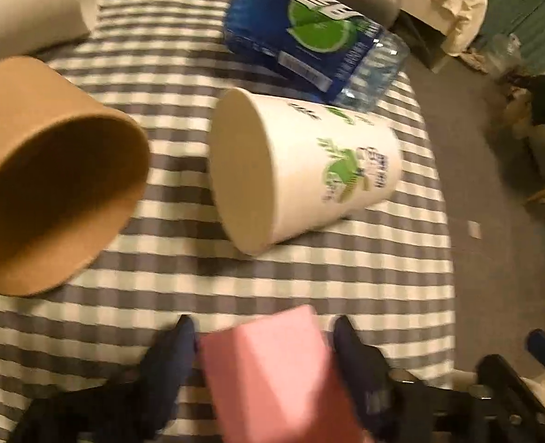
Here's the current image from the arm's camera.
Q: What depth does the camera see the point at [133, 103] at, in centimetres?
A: 15.3 centimetres.
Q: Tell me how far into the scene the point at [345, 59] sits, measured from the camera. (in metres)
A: Looks like 0.141 metres.
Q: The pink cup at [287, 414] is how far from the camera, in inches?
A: Estimated at 3.2 inches.
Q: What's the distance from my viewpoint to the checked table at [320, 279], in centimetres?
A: Looks like 15.3 centimetres.
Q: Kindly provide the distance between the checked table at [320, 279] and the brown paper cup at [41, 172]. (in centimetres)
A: Somewhere around 17.3 centimetres.
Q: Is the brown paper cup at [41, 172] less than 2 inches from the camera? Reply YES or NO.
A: NO
